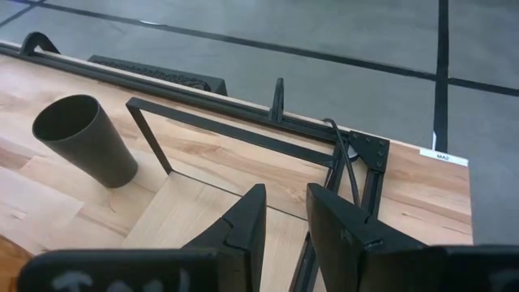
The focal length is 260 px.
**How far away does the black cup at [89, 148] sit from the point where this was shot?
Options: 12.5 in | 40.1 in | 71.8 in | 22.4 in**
12.5 in

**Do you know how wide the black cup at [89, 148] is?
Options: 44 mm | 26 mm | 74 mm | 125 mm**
74 mm

